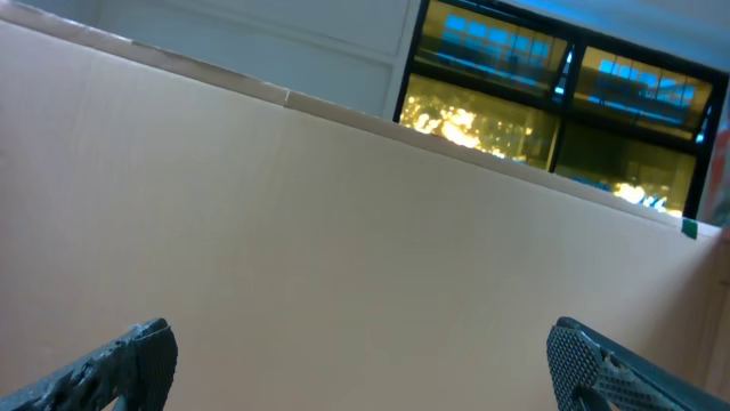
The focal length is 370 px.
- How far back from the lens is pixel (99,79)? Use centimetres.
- 62.8 centimetres
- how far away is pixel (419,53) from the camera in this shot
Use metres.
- 2.315 metres
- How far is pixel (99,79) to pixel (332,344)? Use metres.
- 0.634 metres
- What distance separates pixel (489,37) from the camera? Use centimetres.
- 234.4 centimetres
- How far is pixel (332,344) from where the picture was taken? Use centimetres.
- 72.6 centimetres
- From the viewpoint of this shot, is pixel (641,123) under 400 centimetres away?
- yes
